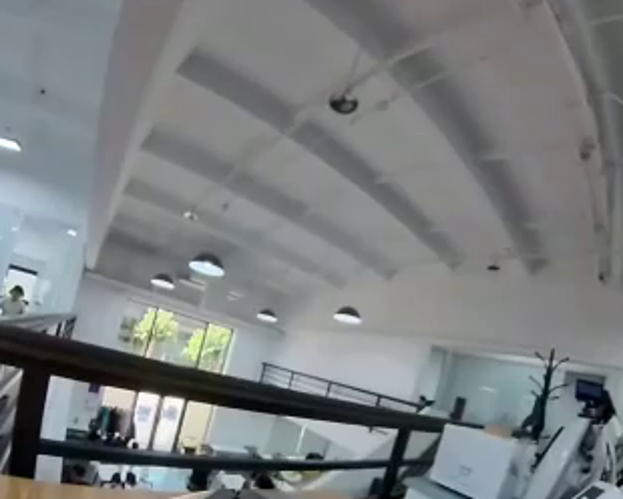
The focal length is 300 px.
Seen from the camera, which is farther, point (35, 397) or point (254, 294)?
point (254, 294)

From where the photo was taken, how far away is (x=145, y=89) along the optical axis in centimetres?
134.3

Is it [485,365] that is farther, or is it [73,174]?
[485,365]

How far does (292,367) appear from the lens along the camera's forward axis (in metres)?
6.52

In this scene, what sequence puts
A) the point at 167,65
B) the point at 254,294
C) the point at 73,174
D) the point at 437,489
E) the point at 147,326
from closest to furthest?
the point at 437,489
the point at 167,65
the point at 73,174
the point at 147,326
the point at 254,294

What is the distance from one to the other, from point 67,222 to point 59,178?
2.451ft

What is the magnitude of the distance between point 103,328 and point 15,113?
13.389 feet

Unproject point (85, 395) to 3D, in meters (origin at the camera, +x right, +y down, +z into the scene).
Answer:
(-4.355, 2.668, 4.335)

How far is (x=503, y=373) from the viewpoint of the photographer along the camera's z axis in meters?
5.33

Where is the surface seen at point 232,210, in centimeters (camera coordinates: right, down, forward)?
(-138.2, -73.7, 545.9)

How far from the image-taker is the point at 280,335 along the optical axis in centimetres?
698.2

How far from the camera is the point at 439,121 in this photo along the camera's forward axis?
9.802 ft

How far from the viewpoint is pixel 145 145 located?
3.95 m

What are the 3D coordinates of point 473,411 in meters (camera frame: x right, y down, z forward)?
(3.296, 2.858, 5.268)

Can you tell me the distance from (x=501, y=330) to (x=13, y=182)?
8.35 m

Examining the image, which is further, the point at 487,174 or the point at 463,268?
the point at 463,268

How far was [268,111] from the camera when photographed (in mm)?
3490

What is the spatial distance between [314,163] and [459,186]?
1894mm

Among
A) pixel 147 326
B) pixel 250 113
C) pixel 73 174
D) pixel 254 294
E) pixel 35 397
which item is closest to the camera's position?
pixel 35 397

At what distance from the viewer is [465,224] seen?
16.023 ft

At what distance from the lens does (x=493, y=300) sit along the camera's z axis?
5.27 metres

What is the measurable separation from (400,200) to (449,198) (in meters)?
0.69

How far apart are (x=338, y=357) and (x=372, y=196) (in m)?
3.49
